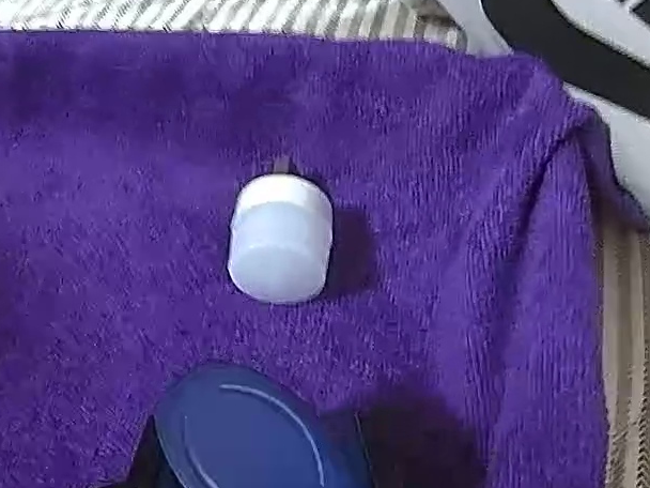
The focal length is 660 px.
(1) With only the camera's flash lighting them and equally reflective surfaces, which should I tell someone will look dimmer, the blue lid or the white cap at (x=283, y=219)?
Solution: The white cap.
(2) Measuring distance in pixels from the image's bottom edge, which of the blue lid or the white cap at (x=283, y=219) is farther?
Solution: The white cap.
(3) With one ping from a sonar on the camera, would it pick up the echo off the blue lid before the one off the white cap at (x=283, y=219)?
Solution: Yes.
